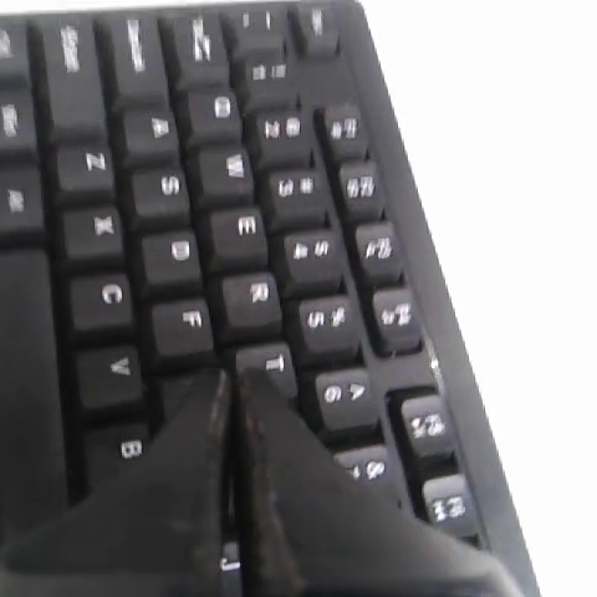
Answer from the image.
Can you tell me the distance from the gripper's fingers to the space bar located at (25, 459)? roughly 5.2 cm
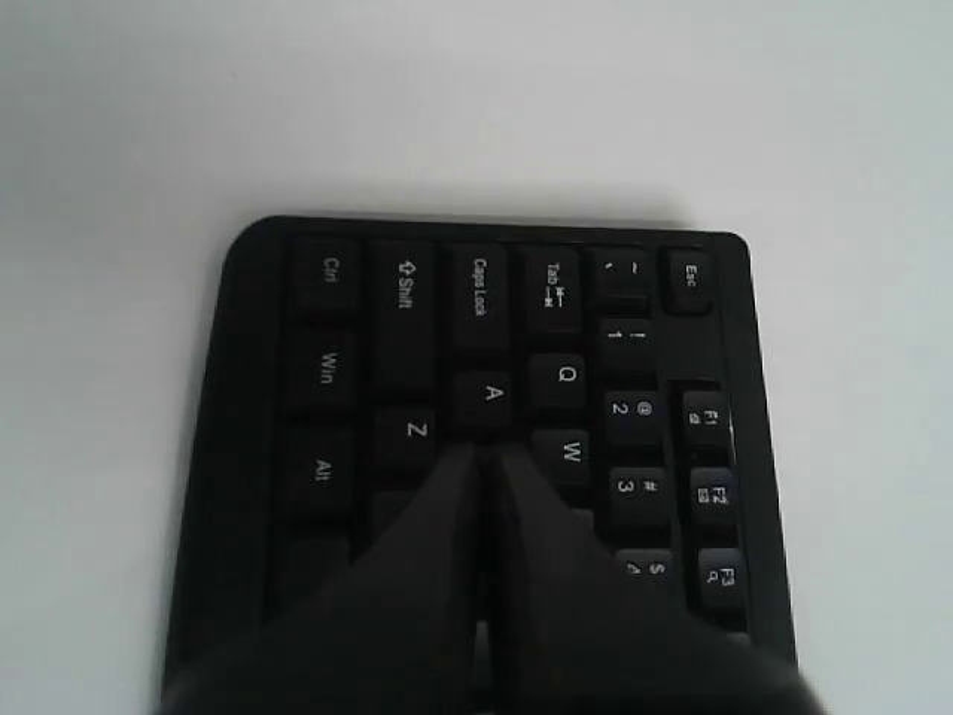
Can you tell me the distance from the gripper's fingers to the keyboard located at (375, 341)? roughly 7.0 cm
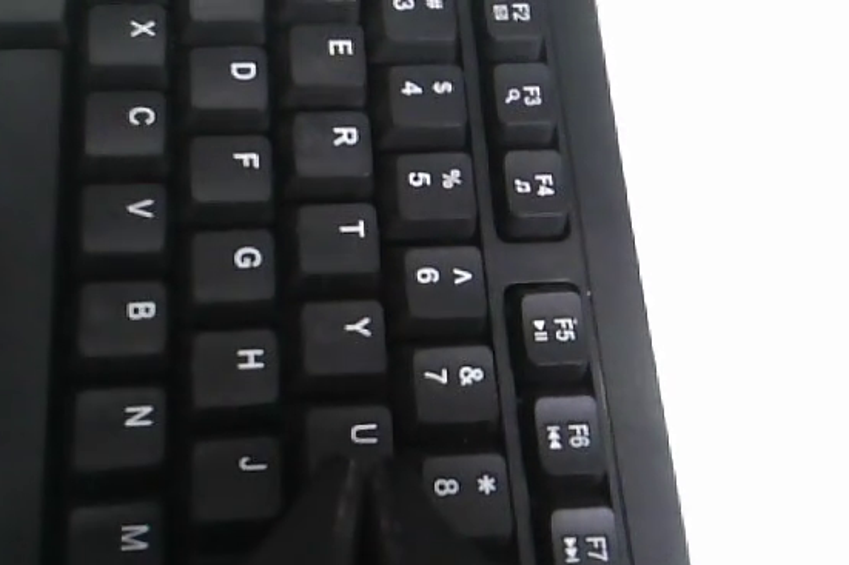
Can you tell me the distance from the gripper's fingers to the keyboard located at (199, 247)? roughly 6.0 cm
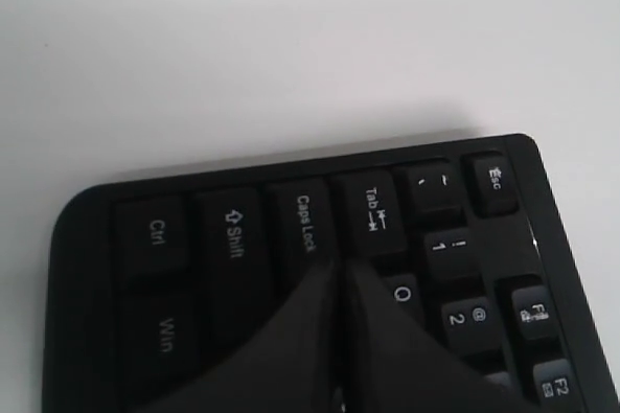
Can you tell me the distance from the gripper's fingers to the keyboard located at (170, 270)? roughly 4.3 cm
